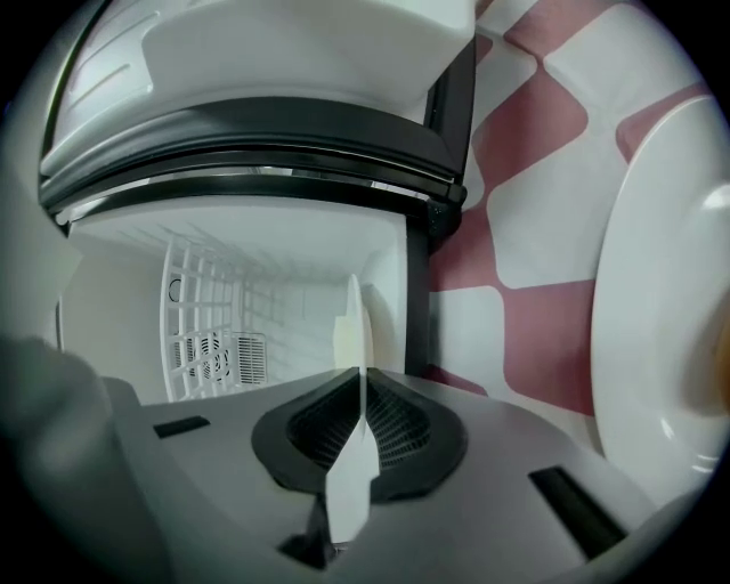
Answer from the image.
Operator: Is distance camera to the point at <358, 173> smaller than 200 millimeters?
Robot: Yes.
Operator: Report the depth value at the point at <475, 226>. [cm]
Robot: ~12.0 centimeters.
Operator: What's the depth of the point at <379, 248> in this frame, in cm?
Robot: ~15.9 centimeters.
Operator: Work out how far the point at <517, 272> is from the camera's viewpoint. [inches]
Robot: ~3.5 inches.
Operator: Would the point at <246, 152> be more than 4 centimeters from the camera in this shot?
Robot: Yes.
